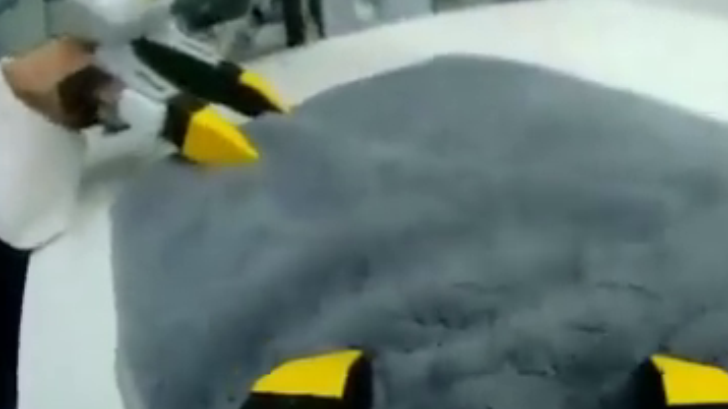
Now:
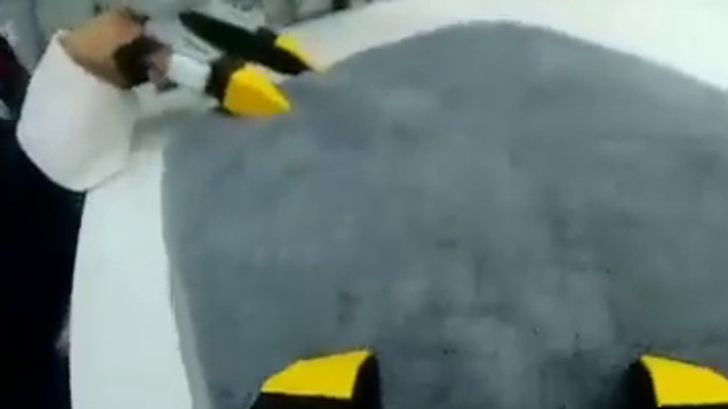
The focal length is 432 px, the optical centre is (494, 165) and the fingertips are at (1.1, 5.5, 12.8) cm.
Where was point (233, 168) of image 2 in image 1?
[193, 223]
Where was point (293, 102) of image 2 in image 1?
[259, 148]
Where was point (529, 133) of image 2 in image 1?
[519, 171]
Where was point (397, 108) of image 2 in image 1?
[372, 151]
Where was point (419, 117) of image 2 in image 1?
[397, 159]
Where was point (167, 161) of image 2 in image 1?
[116, 218]
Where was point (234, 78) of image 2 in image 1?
[194, 119]
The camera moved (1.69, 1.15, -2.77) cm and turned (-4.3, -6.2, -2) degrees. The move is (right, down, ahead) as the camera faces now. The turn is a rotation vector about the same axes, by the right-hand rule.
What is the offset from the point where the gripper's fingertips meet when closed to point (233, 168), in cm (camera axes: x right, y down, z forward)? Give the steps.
In image 1: (193, 223)
Lens distortion: too large to triangulate
Depth: about 21.0 cm
Right of the camera: about -14.6 cm
Down from the camera: about 0.2 cm
From the fingertips = (right, down, depth) - fingertips = (-14.6, 0.2, 21.0) - (1.1, 5.5, 12.8) = (-15.7, -5.3, 8.2) cm
Between the fingers? no
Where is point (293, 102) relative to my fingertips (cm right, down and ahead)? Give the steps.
In image 1: (259, 148)
Lens distortion: too large to triangulate
Depth: about 27.7 cm
Right of the camera: about -14.1 cm
Down from the camera: about -4.4 cm
From the fingertips = (right, down, depth) - fingertips = (-14.1, -4.4, 27.7) - (1.1, 5.5, 12.8) = (-15.2, -9.9, 14.9) cm
Between the fingers? no
